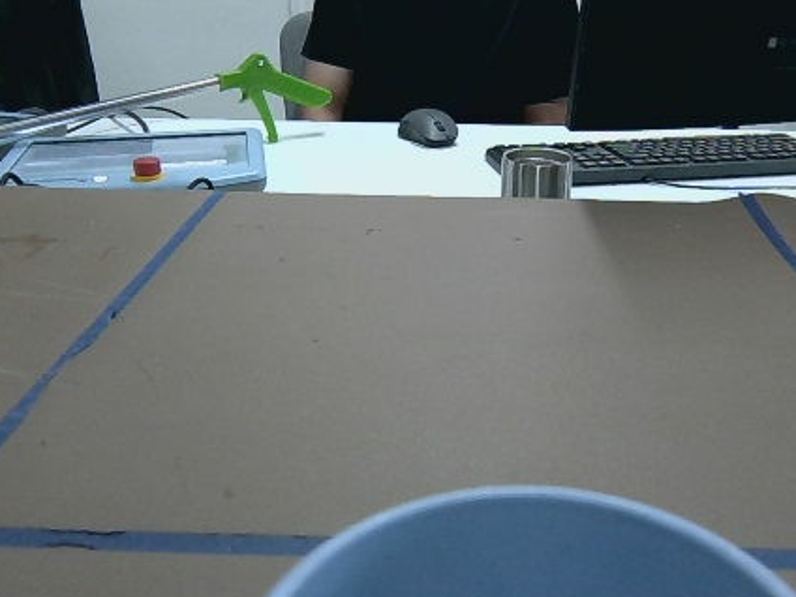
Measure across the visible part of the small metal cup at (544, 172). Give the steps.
Actual span ≈ 5.5 cm
Endpoints: (502, 172), (571, 172)
Apparent span = 571 − 502 = 69 px
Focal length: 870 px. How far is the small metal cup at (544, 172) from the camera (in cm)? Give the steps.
Depth = focal length × actual span / apparent span = 870 × 5.5 / 69 = 69.3 cm
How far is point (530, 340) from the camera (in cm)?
44.9
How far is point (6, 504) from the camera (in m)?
0.318
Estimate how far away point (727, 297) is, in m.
0.504
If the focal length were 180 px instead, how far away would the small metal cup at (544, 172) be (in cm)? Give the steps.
Depth = focal length × actual span / apparent span = 180 × 5.5 / 69 = 14.3 cm
